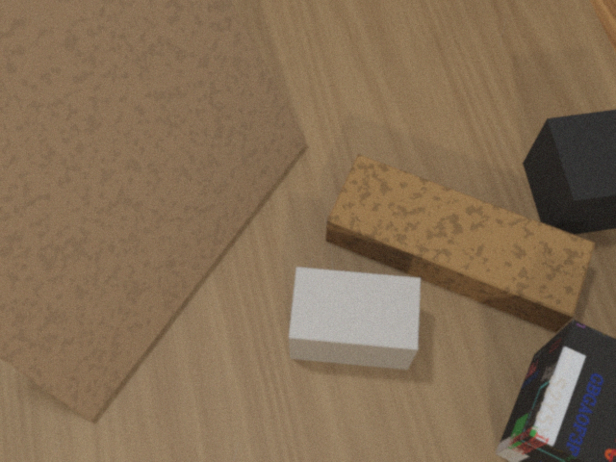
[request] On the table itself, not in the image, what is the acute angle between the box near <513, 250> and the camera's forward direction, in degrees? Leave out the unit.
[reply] 67
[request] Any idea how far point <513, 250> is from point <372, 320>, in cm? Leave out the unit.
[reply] 6.1
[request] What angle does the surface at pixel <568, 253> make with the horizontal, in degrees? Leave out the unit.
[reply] 0
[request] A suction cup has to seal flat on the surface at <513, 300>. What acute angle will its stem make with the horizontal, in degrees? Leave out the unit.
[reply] 0
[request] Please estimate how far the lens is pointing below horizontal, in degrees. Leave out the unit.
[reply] 66
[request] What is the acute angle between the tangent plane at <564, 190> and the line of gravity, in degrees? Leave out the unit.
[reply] 1
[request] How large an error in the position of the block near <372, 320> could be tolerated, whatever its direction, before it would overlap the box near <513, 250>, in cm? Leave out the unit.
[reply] 1.1
